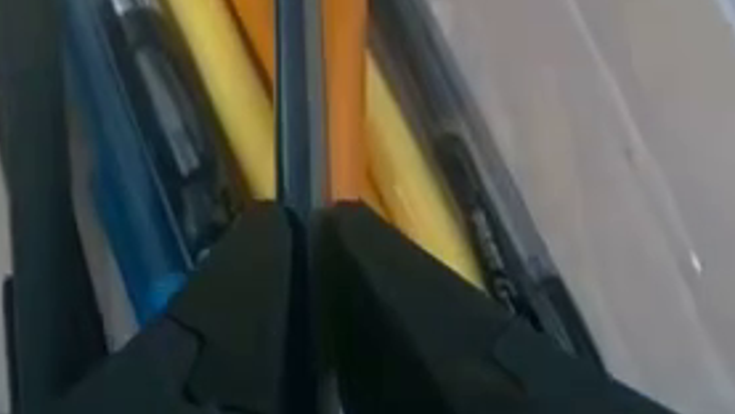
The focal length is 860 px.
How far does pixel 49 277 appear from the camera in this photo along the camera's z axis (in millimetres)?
127

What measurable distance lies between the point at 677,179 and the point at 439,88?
4.5 centimetres

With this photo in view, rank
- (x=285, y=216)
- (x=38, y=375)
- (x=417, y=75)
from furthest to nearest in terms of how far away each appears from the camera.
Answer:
(x=417, y=75), (x=38, y=375), (x=285, y=216)

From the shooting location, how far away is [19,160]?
0.132 metres

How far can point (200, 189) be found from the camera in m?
0.133

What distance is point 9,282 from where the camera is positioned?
0.130 m

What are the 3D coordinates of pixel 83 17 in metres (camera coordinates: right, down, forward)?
(-0.049, -0.033, 0.142)

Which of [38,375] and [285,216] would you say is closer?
[285,216]

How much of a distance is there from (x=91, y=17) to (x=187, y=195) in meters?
0.038

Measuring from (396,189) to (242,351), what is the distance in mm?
68

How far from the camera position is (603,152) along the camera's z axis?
0.517 ft

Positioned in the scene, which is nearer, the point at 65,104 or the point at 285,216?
the point at 285,216

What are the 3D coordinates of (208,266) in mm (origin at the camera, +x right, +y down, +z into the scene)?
(-16, 6, 84)

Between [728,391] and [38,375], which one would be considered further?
[728,391]

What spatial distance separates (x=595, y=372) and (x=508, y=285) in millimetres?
65

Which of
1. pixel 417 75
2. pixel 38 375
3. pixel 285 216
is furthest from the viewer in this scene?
pixel 417 75

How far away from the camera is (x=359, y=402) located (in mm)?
93

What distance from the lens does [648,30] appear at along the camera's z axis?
0.543 ft

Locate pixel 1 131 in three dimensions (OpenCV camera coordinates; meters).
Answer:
(-0.060, -0.012, 0.135)

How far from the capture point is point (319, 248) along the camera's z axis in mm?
102

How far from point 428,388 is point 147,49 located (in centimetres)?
8.9

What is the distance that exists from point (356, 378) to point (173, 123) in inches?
2.40

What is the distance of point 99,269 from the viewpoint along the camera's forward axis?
0.134 m
